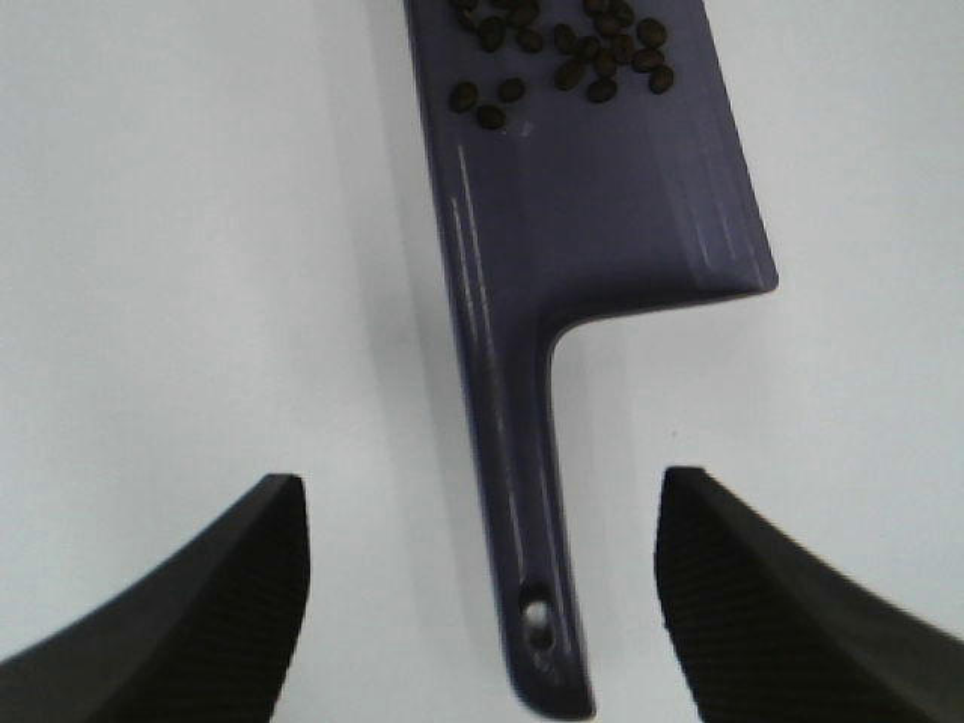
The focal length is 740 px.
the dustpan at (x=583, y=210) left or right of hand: right
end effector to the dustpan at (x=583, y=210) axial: 16.9 centimetres
